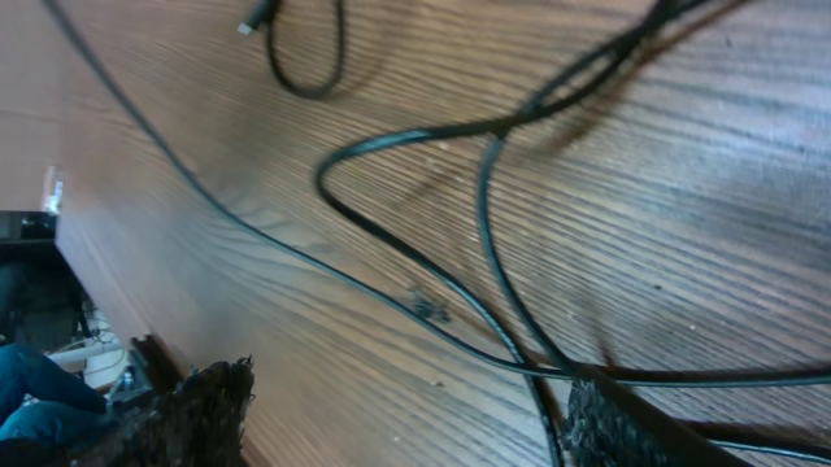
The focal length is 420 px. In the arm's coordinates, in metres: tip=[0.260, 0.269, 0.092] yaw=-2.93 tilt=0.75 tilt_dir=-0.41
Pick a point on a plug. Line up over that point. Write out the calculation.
Plug: pixel (247, 26)
Spot straight below the gripper: (559, 311)
Offset right in the image ~ -0.228 m
Offset up in the image ~ 0.181 m
Image right, in the arm's axes = (cos(yaw), sin(yaw)) = (cos(-2.93), sin(-2.93)) = (-0.978, -0.210)
Image up, in the arm's axes = (-sin(yaw), cos(yaw)) = (0.210, -0.978)
Move = offset right * image right + offset up * image up = -0.228 * (-0.978, -0.210) + 0.181 * (0.210, -0.978) = (0.261, -0.129) m
New position = tip + move = (0.260, 0.269) + (0.261, -0.129) = (0.521, 0.140) m
Distance to move = sqrt(0.261**2 + (-0.129)**2) = 0.291 m
Lined up already (within 0.02 m)? 0.291 >= 0.02, so no
